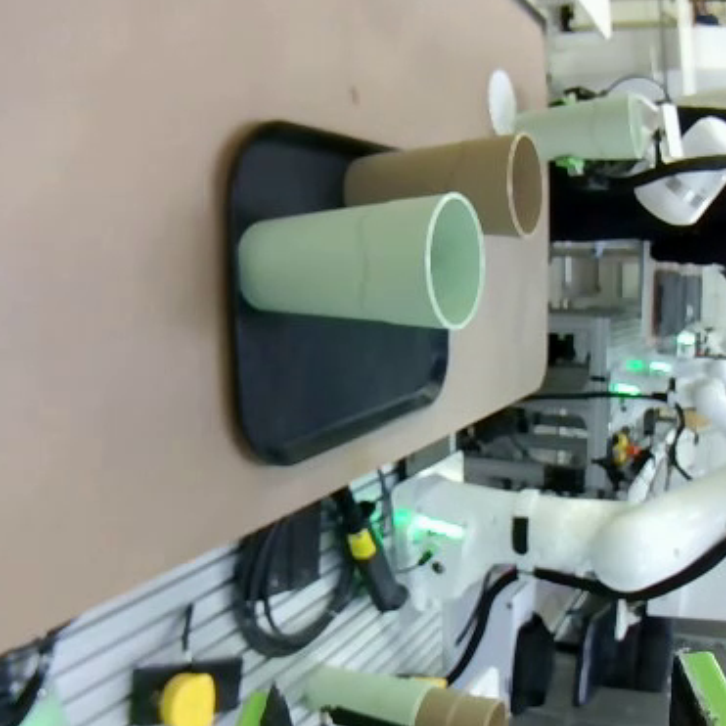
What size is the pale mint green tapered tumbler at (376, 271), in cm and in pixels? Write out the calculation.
Actual span ~ 17.2 cm
Edges: (241, 291), (483, 256)
Span in the image = sqrt((483 - 241)**2 + (291 - 256)**2) = 245 px
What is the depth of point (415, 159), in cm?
55.9
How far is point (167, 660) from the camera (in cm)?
64.0
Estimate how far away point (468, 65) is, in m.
0.805
